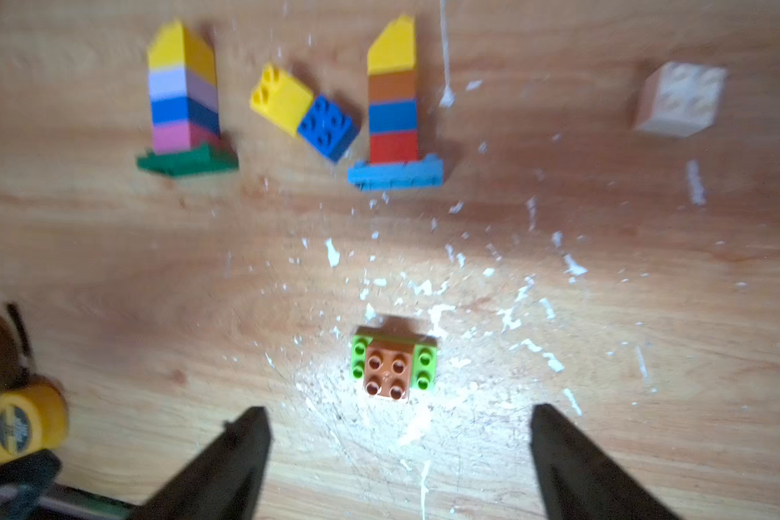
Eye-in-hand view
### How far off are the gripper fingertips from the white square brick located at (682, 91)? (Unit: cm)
24.0 cm

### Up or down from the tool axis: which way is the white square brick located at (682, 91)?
up

